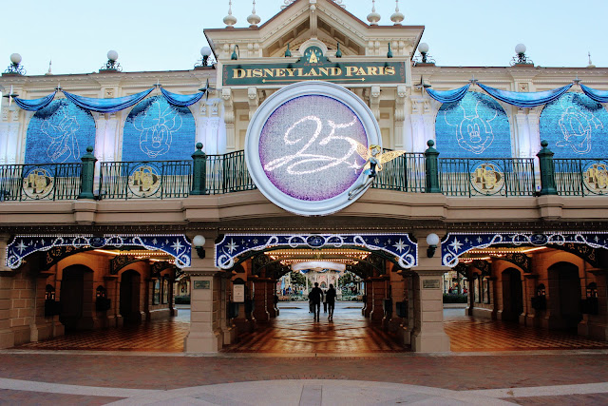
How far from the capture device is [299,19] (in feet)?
55.5

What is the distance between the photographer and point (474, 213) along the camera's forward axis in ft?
45.3

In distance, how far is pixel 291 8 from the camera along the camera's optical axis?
16.6 m

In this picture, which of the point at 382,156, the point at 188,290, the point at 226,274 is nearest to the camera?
the point at 382,156

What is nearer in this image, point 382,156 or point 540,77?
point 382,156

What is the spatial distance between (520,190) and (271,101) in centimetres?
747

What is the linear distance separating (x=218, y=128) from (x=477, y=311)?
64.1 feet

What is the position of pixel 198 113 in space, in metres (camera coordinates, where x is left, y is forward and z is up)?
(3.60, 16.73, 3.03)

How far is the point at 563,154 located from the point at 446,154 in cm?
384

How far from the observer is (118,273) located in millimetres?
21594

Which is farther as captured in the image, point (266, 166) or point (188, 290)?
point (188, 290)

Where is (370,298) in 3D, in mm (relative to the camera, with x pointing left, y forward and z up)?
(-3680, 27062, -5220)

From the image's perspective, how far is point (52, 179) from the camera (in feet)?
52.3

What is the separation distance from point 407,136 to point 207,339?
8913 mm

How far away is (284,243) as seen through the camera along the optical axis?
45.8 feet

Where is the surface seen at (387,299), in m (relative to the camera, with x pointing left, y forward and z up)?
(-3.37, 19.94, -3.92)

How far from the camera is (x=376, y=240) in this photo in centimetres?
1405

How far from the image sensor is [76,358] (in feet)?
42.4

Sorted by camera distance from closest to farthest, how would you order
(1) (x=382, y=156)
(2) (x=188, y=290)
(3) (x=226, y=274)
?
(1) (x=382, y=156)
(3) (x=226, y=274)
(2) (x=188, y=290)

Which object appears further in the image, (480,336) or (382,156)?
(480,336)

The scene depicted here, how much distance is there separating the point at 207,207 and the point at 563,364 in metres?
9.80

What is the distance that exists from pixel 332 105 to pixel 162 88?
6.79 metres

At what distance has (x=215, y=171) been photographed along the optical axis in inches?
581
